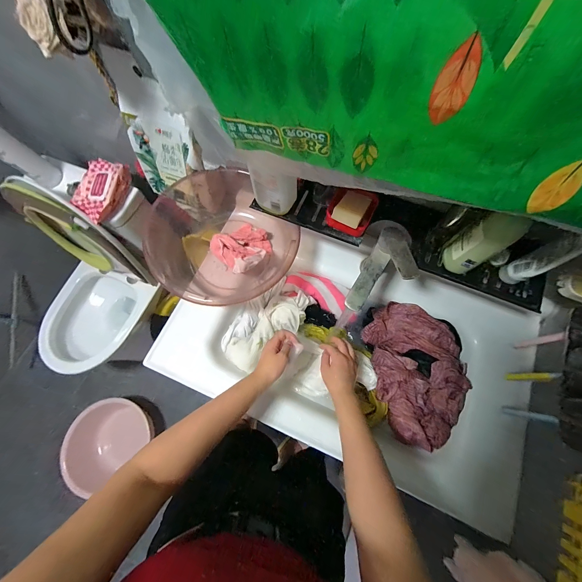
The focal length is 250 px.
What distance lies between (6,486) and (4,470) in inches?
2.68

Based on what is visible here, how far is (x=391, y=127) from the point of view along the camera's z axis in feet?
0.70

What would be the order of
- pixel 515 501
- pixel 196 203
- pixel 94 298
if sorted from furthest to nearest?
1. pixel 94 298
2. pixel 196 203
3. pixel 515 501

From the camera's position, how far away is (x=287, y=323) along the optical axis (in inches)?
24.46

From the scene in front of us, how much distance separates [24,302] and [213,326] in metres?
1.27

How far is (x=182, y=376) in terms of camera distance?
0.62 metres

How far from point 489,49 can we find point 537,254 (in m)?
0.41

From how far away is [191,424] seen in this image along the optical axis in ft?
1.26

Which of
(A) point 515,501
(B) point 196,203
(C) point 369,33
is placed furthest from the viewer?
(B) point 196,203

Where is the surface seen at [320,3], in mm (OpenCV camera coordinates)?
(18, -176, 155)

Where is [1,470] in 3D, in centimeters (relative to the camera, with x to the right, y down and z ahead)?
(-130.7, 81.1, 115.0)

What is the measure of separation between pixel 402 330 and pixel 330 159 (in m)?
0.46

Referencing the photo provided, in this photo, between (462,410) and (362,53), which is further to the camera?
(462,410)

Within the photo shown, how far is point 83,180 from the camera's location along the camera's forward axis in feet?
2.50

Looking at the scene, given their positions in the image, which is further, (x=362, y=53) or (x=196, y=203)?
(x=196, y=203)

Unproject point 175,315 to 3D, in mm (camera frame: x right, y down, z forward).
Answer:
(-282, 60, 622)

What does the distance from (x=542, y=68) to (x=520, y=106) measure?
2.1 centimetres

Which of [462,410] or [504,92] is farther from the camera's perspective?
[462,410]

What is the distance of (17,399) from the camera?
1.24m

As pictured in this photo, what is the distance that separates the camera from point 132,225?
0.86 meters

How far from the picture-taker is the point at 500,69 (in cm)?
16.0

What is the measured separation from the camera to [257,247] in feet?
2.18

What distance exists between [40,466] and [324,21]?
187.9 cm
